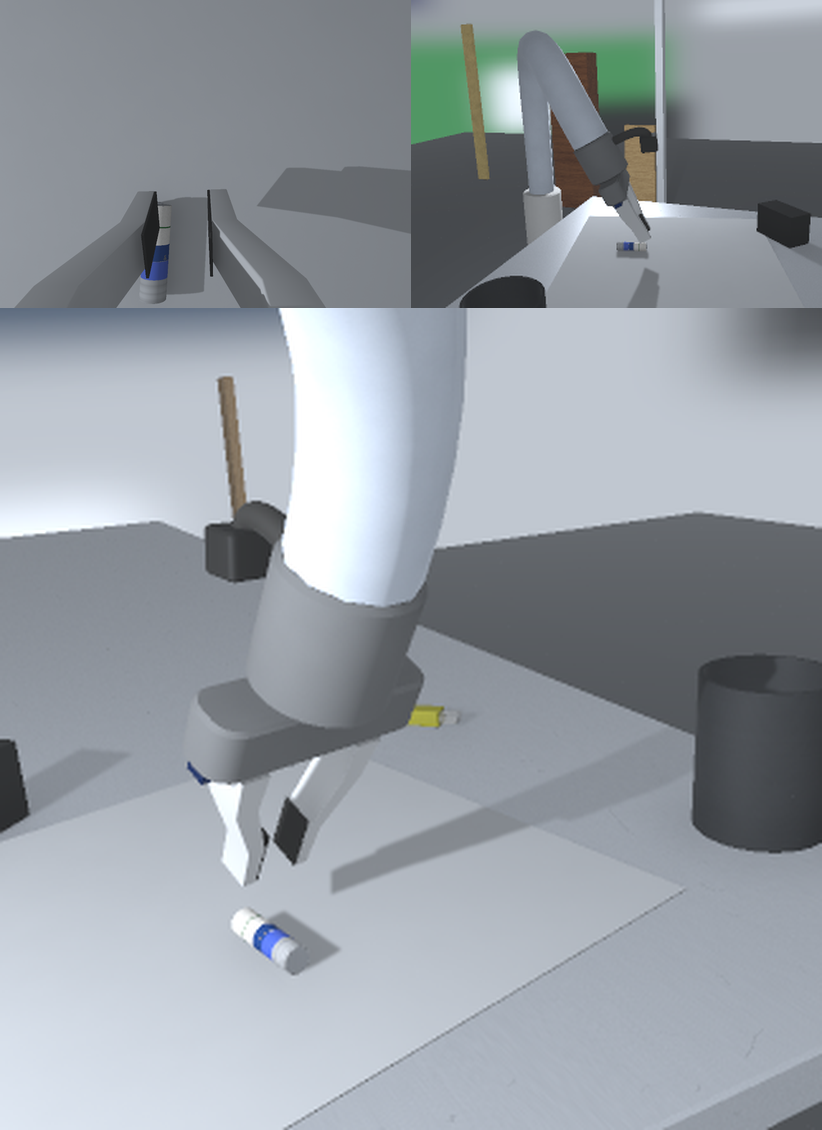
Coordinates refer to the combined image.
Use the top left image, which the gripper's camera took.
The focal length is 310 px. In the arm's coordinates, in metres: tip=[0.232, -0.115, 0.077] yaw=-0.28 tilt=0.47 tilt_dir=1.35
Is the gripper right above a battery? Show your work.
Battery: pixel (160, 265)
Where the gripper would land: (189, 204)
Gap right in the picture ≈ -0.015 m
Gap up in the picture ≈ -0.029 m
Picture right, in the arm's axes = (cos(yaw), sin(yaw)) = (cos(-0.28), sin(-0.28)) = (0.961, -0.276)
Picture up, in the arm's axes = (-sin(yaw), cos(yaw)) = (0.276, 0.961)
Move = gap right × picture right + gap up × picture up = -0.015 × (0.961, -0.276) + (-0.029) × (0.276, 0.961) = (-0.022, -0.024) m
Target = tip + move = (0.232, -0.115) + (-0.022, -0.024) = (0.210, -0.139) m
Length of the move = √((-0.022)² + (-0.024)²) = 0.033 m
Lined up (within 0.02 m)? 0.033 ≥ 0.02, so no
